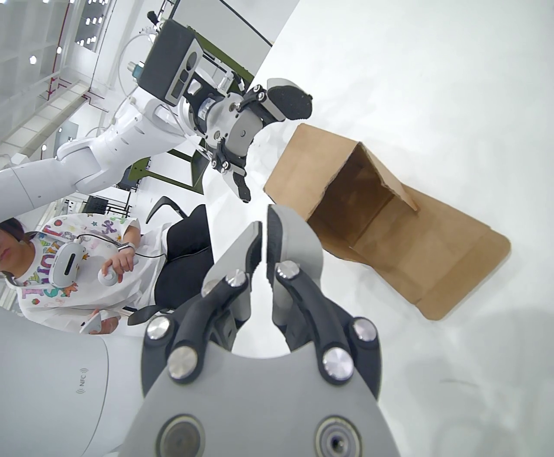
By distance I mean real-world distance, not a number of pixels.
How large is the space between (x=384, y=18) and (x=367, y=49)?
4.7cm

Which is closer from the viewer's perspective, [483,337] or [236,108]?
[483,337]

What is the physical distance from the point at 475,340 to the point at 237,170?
0.269 meters

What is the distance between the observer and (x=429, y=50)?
0.698 feet

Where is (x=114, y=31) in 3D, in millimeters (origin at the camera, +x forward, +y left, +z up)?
(4030, 3407, 3986)

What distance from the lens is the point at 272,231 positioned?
10.8cm

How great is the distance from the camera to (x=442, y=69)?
20.0cm

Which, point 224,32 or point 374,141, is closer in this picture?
point 374,141

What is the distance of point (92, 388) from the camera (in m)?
0.291

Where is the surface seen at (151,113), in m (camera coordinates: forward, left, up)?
(0.334, 0.201, 0.172)

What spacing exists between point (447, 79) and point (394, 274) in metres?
0.204

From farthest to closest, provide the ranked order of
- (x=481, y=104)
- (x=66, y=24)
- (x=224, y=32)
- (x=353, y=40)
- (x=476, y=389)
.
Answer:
(x=66, y=24) → (x=224, y=32) → (x=353, y=40) → (x=481, y=104) → (x=476, y=389)

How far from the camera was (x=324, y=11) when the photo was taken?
360 mm

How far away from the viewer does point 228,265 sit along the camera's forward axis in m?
0.091

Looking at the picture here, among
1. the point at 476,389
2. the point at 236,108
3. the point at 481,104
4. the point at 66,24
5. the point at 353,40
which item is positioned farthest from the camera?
the point at 66,24

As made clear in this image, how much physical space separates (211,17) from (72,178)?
1.219 meters

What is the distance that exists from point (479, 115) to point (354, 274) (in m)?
0.188

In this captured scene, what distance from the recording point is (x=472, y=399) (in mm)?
126

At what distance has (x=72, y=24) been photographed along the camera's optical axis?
3915 millimetres

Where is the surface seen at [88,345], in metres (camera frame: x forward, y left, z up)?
(0.343, 0.335, -0.235)

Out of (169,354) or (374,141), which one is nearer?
(169,354)

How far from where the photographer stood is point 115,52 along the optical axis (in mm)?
4238

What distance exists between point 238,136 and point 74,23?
704.7 cm
